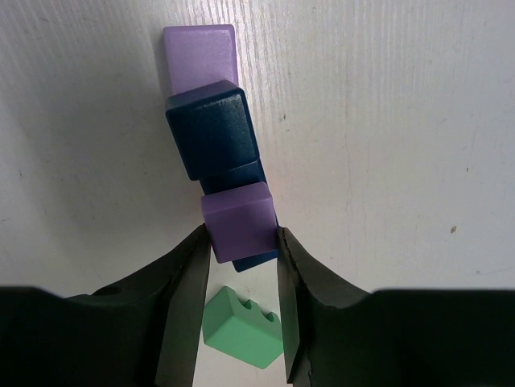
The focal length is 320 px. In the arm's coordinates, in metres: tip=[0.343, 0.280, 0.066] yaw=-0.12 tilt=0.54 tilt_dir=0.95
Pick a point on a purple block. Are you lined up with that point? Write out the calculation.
Purple block: pixel (238, 214)
Where the gripper would land: (244, 233)
Error right in the picture ≈ -0.004 m
Error up in the picture ≈ 0.014 m
Picture right, in the arm's axes = (cos(yaw), sin(yaw)) = (cos(-0.12), sin(-0.12)) = (0.993, -0.120)
Picture up, in the arm's axes = (-sin(yaw), cos(yaw)) = (0.120, 0.993)
Move = error right × picture right + error up × picture up = -0.004 × (0.993, -0.120) + 0.014 × (0.120, 0.993) = (-0.002, 0.014) m
New position = tip + move = (0.343, 0.280) + (-0.002, 0.014) = (0.341, 0.294) m
Length of the move = √((-0.002)² + 0.014²) = 0.014 m
Lined up (within 0.02 m)? 0.014 < 0.02, so yes
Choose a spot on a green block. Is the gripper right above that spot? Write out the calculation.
Green block: pixel (236, 328)
Where the gripper would land: (244, 233)
Error right in the picture ≈ 0.001 m
Error up in the picture ≈ -0.089 m
Picture right, in the arm's axes = (cos(yaw), sin(yaw)) = (cos(-0.12), sin(-0.12)) = (0.993, -0.120)
Picture up, in the arm's axes = (-sin(yaw), cos(yaw)) = (0.120, 0.993)
Move = error right × picture right + error up × picture up = 0.001 × (0.993, -0.120) + (-0.089) × (0.120, 0.993) = (-0.010, -0.088) m
New position = tip + move = (0.343, 0.280) + (-0.010, -0.088) = (0.333, 0.192) m
Length of the move = √((-0.010)² + (-0.088)²) = 0.089 m
Lined up (within 0.02 m)? 0.089 ≥ 0.02, so no
